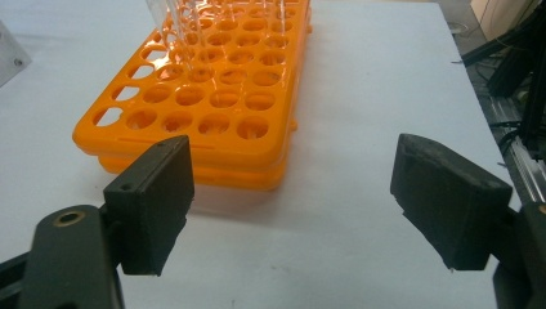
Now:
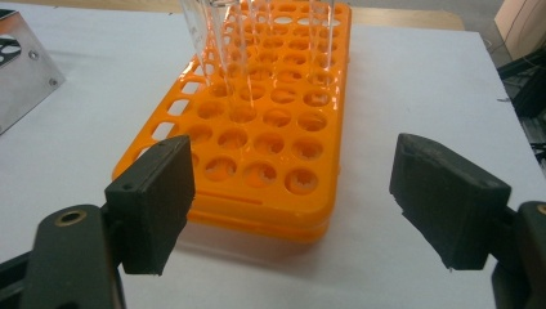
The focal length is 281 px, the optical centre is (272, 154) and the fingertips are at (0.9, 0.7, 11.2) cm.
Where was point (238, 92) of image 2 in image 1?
[196, 57]
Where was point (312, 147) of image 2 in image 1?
[265, 99]
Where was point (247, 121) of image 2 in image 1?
[204, 81]
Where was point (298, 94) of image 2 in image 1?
[254, 56]
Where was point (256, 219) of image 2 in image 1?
[207, 163]
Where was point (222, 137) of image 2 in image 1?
[179, 95]
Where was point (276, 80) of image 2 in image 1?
[234, 45]
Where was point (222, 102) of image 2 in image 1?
[181, 65]
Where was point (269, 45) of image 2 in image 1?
[230, 13]
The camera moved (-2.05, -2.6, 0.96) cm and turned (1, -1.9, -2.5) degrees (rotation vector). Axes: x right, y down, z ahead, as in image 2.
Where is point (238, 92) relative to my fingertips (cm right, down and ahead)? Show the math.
Same point in image 1: (196, 57)
Lens distortion: small
Corrected for the turn = (196, 57) rotated by (-1, 1.9, 2.5) degrees = (210, 60)
Parallax in y = 60 - 92 = -32 px
Pixels from centre = 60 - 154 = -94 px
Depth = (focal length * move down - pixels from centre * move ahead) / parallax = (281 * (-2.6) - (-94) * 0.96) / (-32) = (-730.6 - (-90.24)) / (-32) = -640.36 / (-32) = 20.0 cm
Right of the camera = (x - centre x) * depth / focal length = (238 - 272) * 20.0 / 281 = -2.4 cm
Down from the camera = (y - centre y) * depth / focal length = (92 - 154) * 20.0 / 281 = -4.4 cm
Offset = (right, down, depth) - fingertips = (-2.4, -4.4, 20.0) - (0.9, 0.7, 11.2) = (-3.3, -5.1, 8.8) cm
Would the fingertips close on that exact spot? no
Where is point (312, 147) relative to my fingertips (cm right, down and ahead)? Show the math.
Same point in image 1: (265, 99)
Lens distortion: small
Corrected for the turn = (265, 99) rotated by (-1, 1.9, 2.5) degrees = (277, 104)
Parallax in y = 104 - 147 = -43 px
Pixels from centre = 104 - 154 = -50 px
Depth = (focal length * move down - pixels from centre * move ahead) / parallax = (281 * (-2.6) - (-50) * 0.96) / (-43) = (-730.6 - (-48)) / (-43) = -682.6 / (-43) = 15.9 cm
Right of the camera = (x - centre x) * depth / focal length = (312 - 272) * 15.9 / 281 = 2.3 cm
Down from the camera = (y - centre y) * depth / focal length = (147 - 154) * 15.9 / 281 = -0.4 cm
Offset = (right, down, depth) - fingertips = (2.3, -0.4, 15.9) - (0.9, 0.7, 11.2) = (1.4, -1.1, 4.7) cm
Would the fingertips close on that exact spot? no
